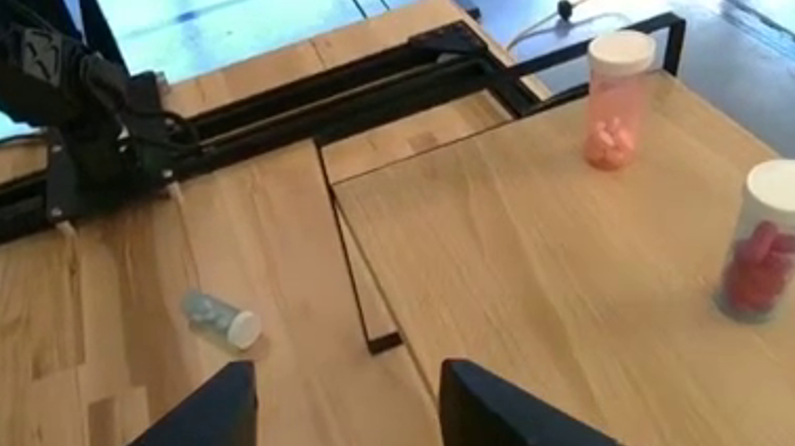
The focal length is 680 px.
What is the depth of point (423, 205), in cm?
34.3
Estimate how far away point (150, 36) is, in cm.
274.1
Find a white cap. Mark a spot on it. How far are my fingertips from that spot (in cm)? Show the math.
Where the fingertips would meet: at (363, 385), depth ≈ 10.9 cm
White cap: at (621, 49), depth ≈ 29.2 cm
Ahead = object depth - fingertip depth = 29.2 - 10.9 = 18.3 cm
Right of the fingertips ≈ 12.9 cm
Down from the fingertips ≈ -11.3 cm
Total distance = √(ahead² + right² + down²) = √(18.3² + 12.9² + (-11.3)²) = 25.1 cm
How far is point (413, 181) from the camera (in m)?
0.355
